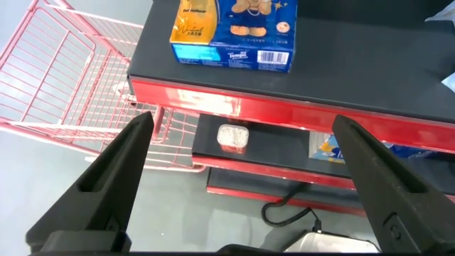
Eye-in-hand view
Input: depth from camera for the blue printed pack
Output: ~0.605 metres
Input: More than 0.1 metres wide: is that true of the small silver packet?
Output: no
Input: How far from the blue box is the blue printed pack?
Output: ~0.430 metres
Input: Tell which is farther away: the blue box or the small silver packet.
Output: the small silver packet
